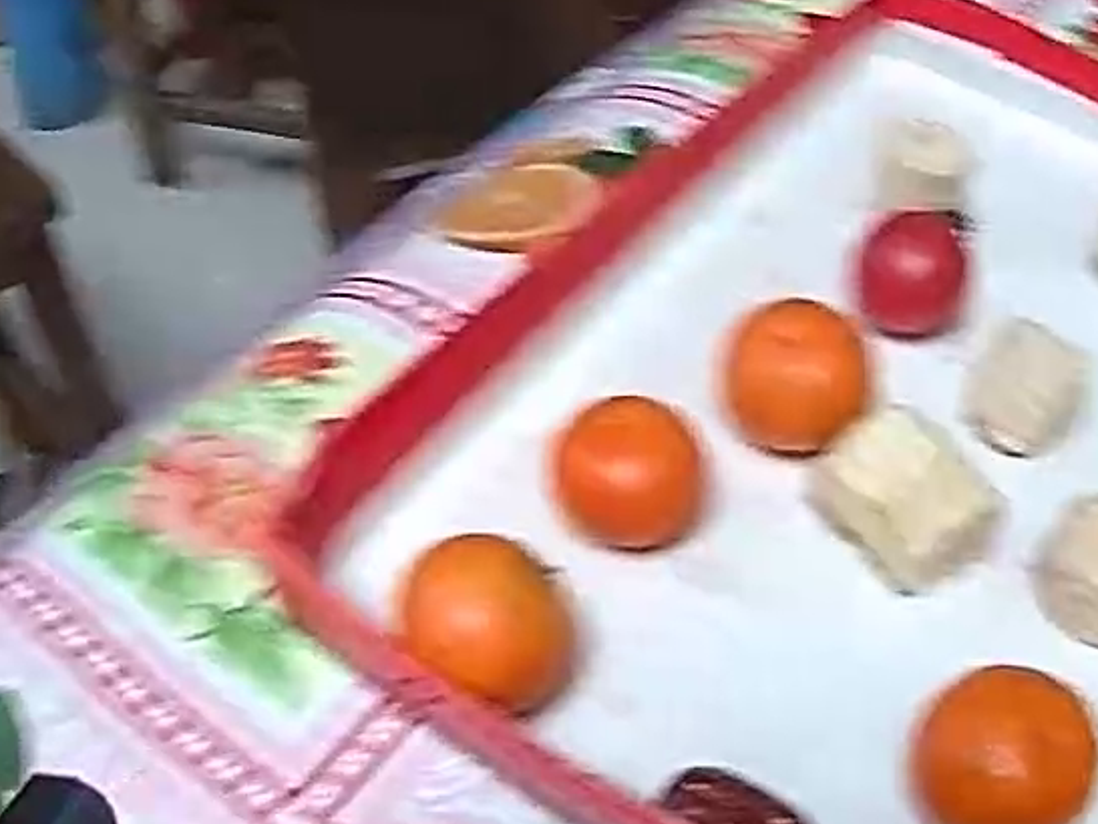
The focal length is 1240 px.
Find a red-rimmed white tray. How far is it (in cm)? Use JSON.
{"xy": [755, 646], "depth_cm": 25.5}
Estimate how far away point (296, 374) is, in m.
0.30
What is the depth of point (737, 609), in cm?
26.1
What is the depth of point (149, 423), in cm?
29.5
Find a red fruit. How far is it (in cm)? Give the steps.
Position in the image: (911, 274)
Edge pixels: (910, 212), (910, 338)
Size in pixels = 338 - 212 = 126 px
Physical size ~ 3.2 cm
Distance = focal length * physical size / size in pixels = 1240 * 3.2 / 126 = 31.5 cm
